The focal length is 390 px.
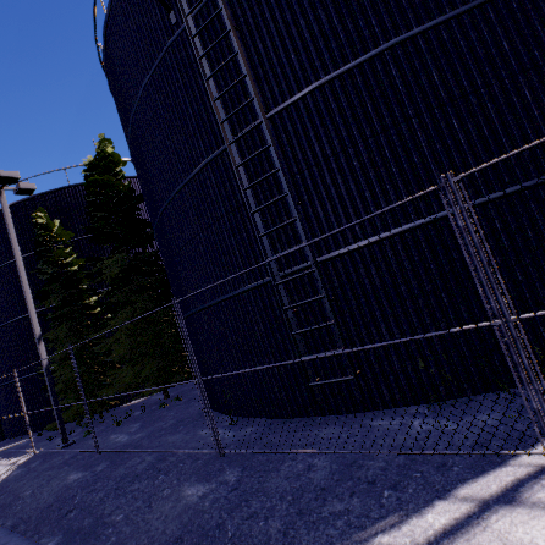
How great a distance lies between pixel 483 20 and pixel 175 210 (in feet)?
24.7

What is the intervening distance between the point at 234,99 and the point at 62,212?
635 inches

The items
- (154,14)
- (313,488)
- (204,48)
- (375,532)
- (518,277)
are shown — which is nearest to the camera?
(375,532)

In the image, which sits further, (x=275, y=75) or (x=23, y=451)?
(x=23, y=451)

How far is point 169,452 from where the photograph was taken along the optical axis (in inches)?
341

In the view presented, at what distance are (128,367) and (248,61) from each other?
13.1 m

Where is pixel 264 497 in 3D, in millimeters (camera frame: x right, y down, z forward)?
(-137, 3092, 5417)

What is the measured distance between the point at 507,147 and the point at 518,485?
499 centimetres

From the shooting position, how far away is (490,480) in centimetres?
430

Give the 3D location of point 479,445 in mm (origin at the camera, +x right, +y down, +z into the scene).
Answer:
(2497, 2111, 5086)

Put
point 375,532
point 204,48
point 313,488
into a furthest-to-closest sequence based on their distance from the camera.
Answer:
point 204,48, point 313,488, point 375,532

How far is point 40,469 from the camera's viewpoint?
11027 mm

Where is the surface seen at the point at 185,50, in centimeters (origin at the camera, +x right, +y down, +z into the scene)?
(-208, -519, 893)

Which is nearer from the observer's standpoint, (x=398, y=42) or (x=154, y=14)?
(x=398, y=42)

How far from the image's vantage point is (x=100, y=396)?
661 inches

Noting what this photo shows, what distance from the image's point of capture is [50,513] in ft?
25.2

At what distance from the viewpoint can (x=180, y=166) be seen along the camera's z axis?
32.0 ft

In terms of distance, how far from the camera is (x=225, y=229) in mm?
8923

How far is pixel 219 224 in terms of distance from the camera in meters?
9.05

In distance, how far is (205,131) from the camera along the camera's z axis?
8.87 metres

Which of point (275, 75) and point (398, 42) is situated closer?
point (398, 42)

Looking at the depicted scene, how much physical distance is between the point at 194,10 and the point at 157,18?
4.70ft

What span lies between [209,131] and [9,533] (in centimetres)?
856
